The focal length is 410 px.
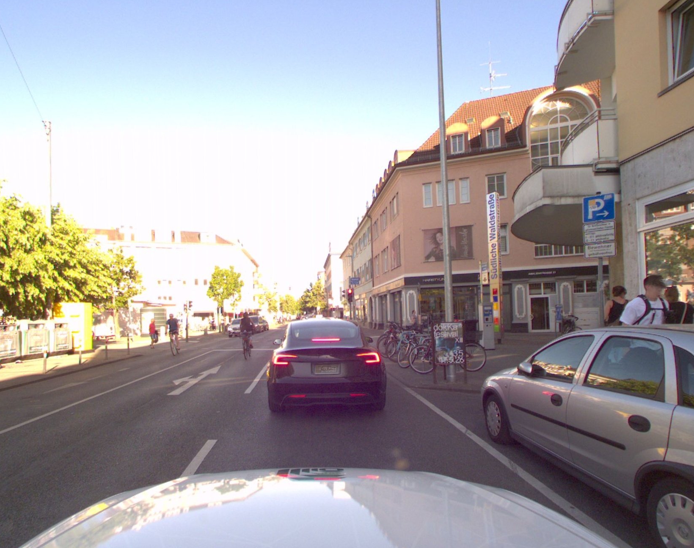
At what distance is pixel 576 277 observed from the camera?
25481 millimetres

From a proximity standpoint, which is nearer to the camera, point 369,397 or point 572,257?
point 369,397

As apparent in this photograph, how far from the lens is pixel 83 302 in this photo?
1841 cm

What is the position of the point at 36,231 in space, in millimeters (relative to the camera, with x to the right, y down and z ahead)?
(-13486, -1860, 16649)

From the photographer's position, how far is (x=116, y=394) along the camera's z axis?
7.92 m

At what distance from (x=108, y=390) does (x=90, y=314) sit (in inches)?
508

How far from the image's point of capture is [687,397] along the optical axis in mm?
2651

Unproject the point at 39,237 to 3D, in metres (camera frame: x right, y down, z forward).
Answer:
(-13.32, -1.58, 16.62)

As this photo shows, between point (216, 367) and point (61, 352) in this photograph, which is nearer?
point (216, 367)

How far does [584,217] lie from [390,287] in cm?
2528

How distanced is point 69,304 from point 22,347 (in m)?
4.25

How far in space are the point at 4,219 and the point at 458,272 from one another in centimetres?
2380

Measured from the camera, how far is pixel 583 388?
337cm

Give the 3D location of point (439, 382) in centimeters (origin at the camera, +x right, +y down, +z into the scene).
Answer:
(185, 224, 854)

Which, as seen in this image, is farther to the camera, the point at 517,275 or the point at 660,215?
the point at 517,275

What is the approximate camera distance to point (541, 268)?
1020 inches

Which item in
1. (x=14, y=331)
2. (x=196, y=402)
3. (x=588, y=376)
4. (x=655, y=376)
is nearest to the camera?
(x=655, y=376)

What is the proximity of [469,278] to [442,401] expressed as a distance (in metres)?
20.8

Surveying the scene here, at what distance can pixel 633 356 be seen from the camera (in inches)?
122

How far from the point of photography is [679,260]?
356 inches

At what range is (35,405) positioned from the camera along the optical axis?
7.11m

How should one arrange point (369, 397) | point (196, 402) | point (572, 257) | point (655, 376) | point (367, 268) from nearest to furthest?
point (655, 376)
point (369, 397)
point (196, 402)
point (572, 257)
point (367, 268)

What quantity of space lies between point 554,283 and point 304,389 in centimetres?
2419
